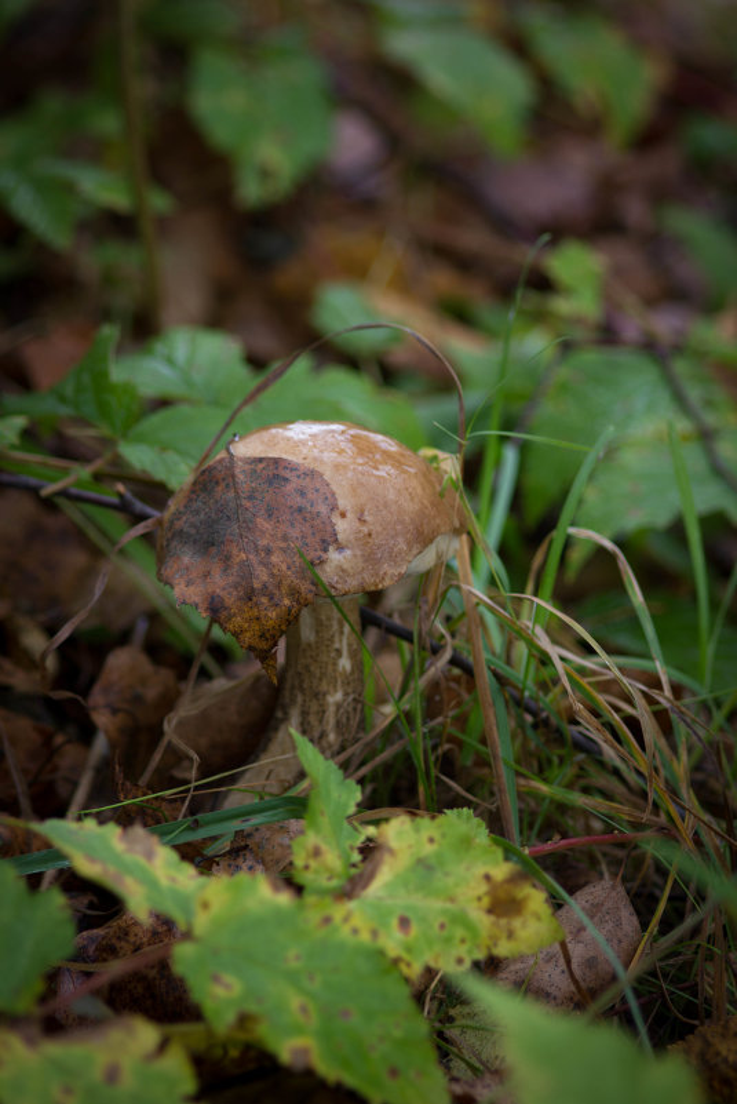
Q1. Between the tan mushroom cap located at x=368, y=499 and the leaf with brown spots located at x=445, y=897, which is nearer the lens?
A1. the leaf with brown spots

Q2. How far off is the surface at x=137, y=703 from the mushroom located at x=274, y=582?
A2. roughly 10.3cm

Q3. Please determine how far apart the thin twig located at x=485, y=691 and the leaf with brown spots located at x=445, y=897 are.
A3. roughly 6.7cm

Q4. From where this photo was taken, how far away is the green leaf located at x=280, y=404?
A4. roughly 35.1cm

